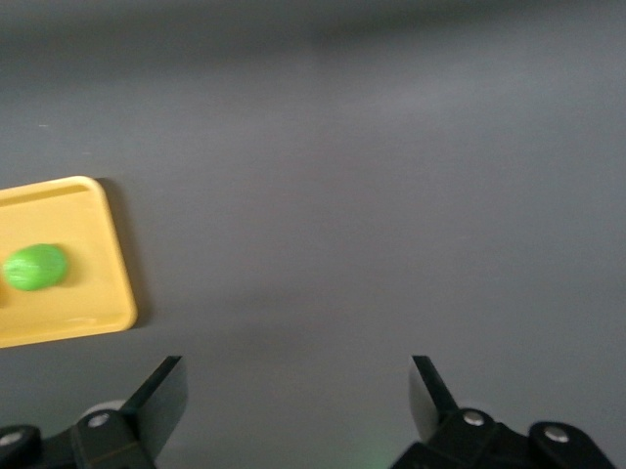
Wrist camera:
[request] Which one is closer up, pixel (388, 74) or pixel (30, 385)?
[reply] Pixel (388, 74)
[request] Report the depth value at the tray near (98, 283). A rough figure will do.
[reply] 25 in
[request] From the camera, how far is pixel (387, 294)? A rough figure will do.
[reply] 24 in
[request] Along the viewing direction, how far away is pixel (505, 279)? A rough figure will do.
[reply] 23 in
[request] In this picture, how far from the camera is pixel (442, 350)? A rough figure will do.
[reply] 24 in
[request] How far back from the lens is pixel (93, 33)? A rough figure will do.
[reply] 23 in
